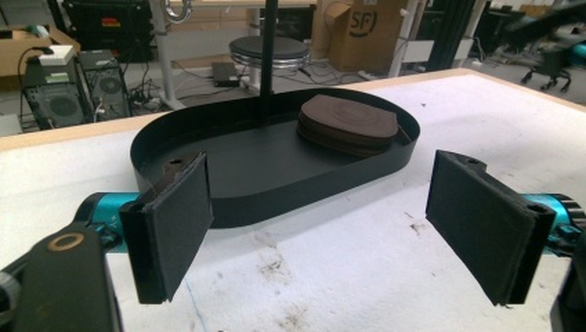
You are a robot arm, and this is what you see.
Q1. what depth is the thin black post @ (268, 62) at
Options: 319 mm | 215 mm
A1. 319 mm

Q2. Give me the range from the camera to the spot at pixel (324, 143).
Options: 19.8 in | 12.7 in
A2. 12.7 in

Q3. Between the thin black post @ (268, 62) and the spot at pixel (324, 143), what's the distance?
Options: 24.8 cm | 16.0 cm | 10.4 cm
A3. 10.4 cm

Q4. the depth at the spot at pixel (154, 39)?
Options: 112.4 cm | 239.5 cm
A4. 239.5 cm

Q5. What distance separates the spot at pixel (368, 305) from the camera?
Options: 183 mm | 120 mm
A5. 183 mm

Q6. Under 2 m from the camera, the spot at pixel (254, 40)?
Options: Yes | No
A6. Yes

